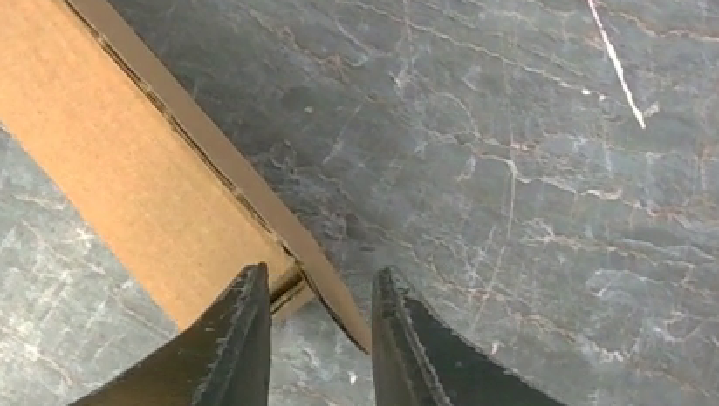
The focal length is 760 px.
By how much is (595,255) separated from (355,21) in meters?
0.138

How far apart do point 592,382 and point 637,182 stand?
83 mm

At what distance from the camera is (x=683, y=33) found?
12.68 inches

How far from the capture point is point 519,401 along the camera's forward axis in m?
0.082

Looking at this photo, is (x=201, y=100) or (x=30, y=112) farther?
(x=201, y=100)

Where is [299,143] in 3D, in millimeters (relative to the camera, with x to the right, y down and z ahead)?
(-25, -24, 308)

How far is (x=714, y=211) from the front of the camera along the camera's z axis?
313mm

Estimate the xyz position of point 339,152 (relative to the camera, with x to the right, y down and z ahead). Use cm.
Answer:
(-0.8, -2.1, 30.8)

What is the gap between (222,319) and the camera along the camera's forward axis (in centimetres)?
11.0

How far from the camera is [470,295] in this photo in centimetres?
30.4

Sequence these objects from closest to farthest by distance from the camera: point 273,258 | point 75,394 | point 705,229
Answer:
point 273,258
point 75,394
point 705,229

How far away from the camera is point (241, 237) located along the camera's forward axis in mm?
166

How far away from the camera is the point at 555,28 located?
1.049 ft

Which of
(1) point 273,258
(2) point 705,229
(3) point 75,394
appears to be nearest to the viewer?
(1) point 273,258

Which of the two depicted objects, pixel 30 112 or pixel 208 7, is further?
pixel 208 7

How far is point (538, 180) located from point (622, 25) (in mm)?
77

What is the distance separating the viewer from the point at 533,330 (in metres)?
0.303

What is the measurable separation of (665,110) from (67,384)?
267 mm

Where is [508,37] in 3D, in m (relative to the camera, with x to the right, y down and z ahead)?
(0.062, -0.070, 0.318)

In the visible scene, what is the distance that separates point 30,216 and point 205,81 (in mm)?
90

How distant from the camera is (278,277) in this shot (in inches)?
6.50

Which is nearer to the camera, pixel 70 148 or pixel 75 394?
pixel 70 148

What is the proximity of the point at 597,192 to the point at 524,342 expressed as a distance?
0.068 metres
